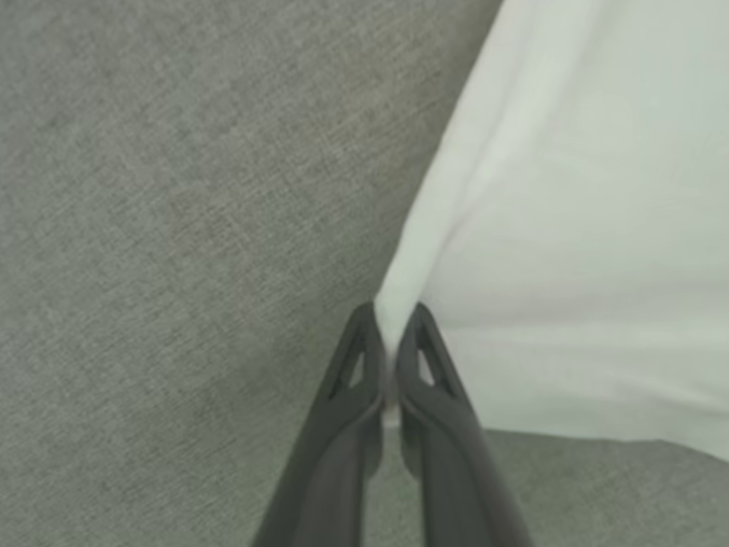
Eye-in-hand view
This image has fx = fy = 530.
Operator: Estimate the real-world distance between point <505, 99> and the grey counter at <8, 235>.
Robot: about 12.6 cm
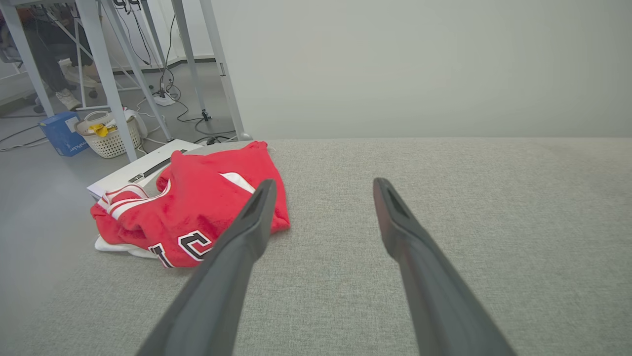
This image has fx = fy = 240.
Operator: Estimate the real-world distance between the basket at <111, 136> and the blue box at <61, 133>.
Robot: about 27.7 cm
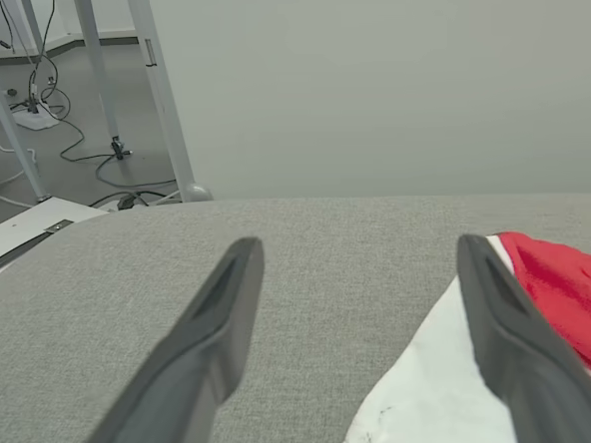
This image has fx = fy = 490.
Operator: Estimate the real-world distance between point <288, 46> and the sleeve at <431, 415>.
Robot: about 47.6 cm
